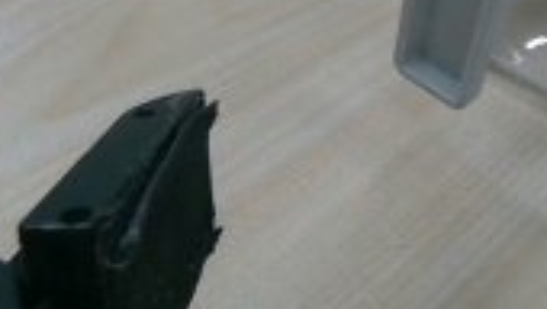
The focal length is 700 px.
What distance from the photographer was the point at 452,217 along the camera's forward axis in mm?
162

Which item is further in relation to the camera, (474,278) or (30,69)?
(30,69)

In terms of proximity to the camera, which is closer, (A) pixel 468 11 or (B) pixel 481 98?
(A) pixel 468 11

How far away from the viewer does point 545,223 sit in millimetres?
160

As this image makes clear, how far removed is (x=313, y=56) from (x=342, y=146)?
0.034 meters

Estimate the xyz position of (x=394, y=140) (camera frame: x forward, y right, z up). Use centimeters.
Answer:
(17.9, 3.1, 0.4)

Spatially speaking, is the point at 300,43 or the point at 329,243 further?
the point at 300,43

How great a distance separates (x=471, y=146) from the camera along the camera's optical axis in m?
0.176

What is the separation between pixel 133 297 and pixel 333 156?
10.6 cm

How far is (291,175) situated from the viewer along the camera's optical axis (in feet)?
0.567

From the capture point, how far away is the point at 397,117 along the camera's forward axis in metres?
0.183

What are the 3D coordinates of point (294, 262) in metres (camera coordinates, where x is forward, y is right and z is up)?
(0.158, 0.005, -0.023)

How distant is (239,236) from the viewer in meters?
0.163

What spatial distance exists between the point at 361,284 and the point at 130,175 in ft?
0.285

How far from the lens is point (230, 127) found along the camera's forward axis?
18.4 centimetres

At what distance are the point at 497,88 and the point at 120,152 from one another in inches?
5.25

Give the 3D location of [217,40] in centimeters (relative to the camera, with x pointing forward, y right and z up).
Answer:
(20.5, -1.6, 3.3)

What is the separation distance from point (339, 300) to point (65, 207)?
0.089 metres

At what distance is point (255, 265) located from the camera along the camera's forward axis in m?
0.158

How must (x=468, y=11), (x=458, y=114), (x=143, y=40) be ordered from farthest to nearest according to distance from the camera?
1. (x=143, y=40)
2. (x=458, y=114)
3. (x=468, y=11)

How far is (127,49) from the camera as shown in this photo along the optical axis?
204 mm

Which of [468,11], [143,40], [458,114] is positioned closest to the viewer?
[468,11]

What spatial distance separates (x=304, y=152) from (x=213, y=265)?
0.037 metres
